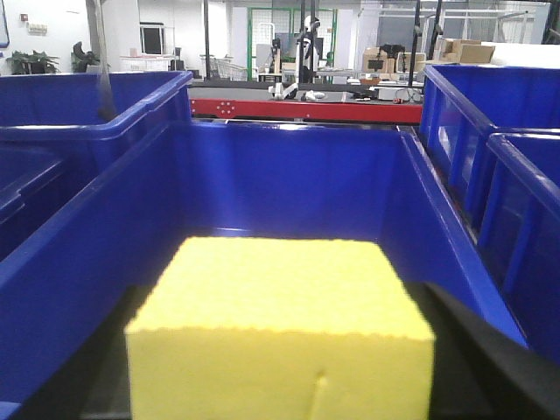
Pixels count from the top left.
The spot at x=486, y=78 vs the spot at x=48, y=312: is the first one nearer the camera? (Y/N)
N.
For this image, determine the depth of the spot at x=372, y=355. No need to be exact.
0.07 metres.
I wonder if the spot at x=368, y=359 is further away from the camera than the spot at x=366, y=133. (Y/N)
N.
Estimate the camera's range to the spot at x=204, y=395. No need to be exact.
0.07 metres.
